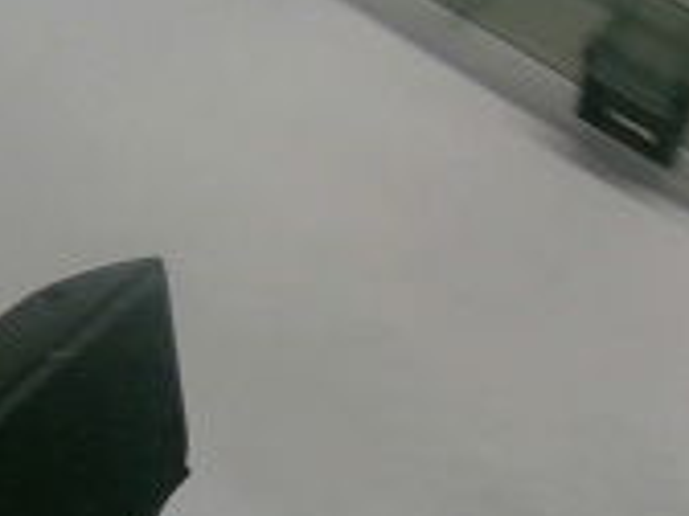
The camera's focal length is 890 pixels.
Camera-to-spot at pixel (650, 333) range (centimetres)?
17.8 cm

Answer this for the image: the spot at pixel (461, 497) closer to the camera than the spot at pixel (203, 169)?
Yes

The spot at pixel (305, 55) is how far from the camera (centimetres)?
23.3 cm

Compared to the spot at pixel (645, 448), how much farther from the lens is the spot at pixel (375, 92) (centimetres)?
5.8 cm

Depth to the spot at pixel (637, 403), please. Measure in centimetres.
17.0 cm

